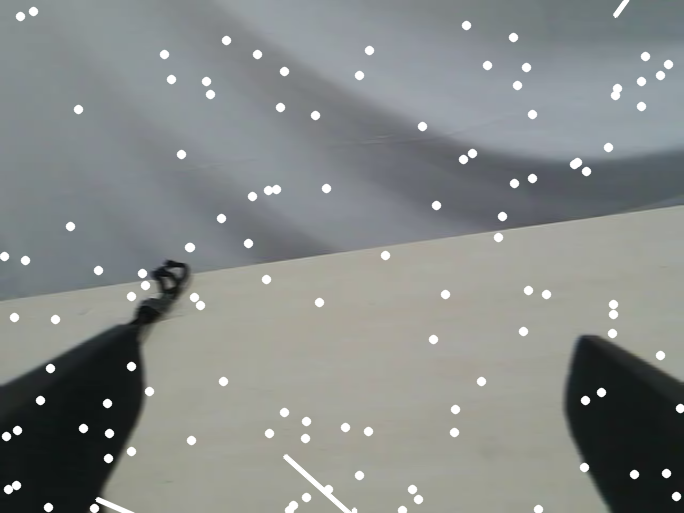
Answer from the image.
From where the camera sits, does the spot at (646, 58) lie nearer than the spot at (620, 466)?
No
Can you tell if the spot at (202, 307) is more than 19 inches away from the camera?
Yes
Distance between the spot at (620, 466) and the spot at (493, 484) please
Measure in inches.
10.4
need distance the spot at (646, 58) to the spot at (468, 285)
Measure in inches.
15.0
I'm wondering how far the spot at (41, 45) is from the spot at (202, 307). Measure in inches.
18.7
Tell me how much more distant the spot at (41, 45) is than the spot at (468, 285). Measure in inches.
8.5
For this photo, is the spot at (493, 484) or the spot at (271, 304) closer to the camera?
spot at (493, 484)
